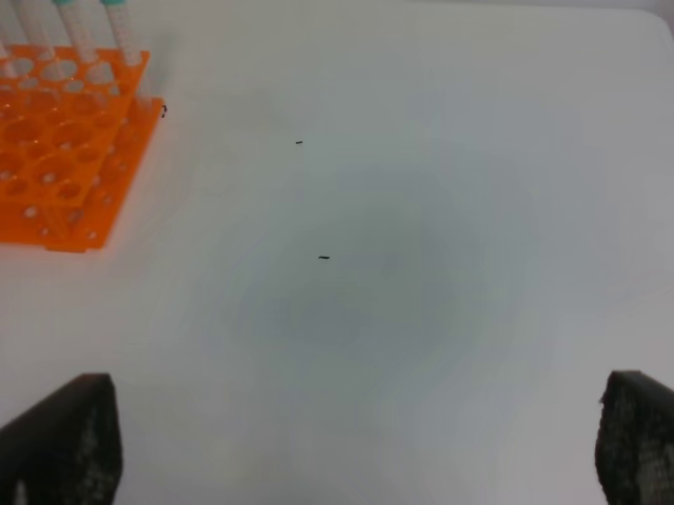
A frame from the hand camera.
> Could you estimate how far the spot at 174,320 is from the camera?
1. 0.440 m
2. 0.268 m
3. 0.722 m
1
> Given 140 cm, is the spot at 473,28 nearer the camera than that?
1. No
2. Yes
2
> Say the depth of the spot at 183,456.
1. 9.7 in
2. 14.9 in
2
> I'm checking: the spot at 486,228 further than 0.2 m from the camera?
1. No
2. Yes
2
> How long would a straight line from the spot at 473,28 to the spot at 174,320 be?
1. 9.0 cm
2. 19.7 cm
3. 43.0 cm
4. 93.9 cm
3
